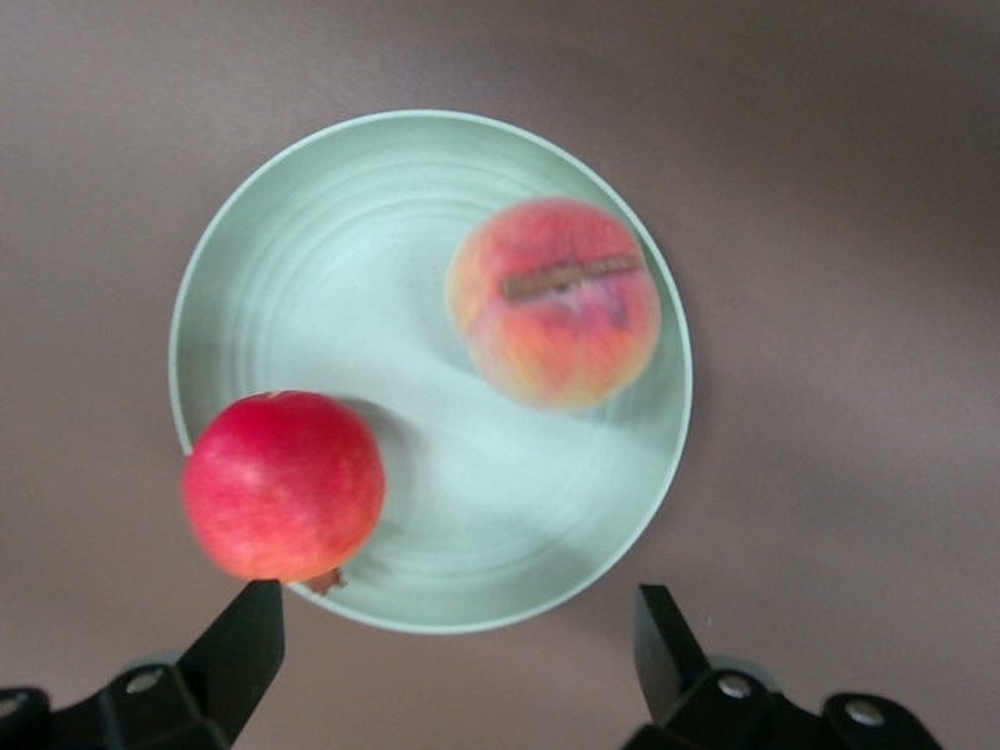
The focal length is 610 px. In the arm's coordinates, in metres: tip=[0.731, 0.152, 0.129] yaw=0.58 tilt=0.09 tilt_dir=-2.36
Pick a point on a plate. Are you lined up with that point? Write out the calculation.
Plate: pixel (328, 282)
Going straight down, the gripper lands at: (502, 467)
Offset right in the image ≈ -0.080 m
Offset up in the image ≈ 0.090 m
Image right, in the arm's axes = (cos(yaw), sin(yaw)) = (cos(0.58), sin(0.58)) = (0.836, 0.548)
Image up, in the arm's axes = (-sin(yaw), cos(yaw)) = (-0.548, 0.836)
Move = offset right × image right + offset up × image up = -0.080 × (0.836, 0.548) + 0.090 × (-0.548, 0.836) = (-0.116, 0.031) m
Target = tip + move = (0.731, 0.152) + (-0.116, 0.031) = (0.615, 0.183) m
Distance to move = √((-0.116)² + 0.031²) = 0.120 m
Lined up (within 0.02 m)? 0.120 ≥ 0.02, so no
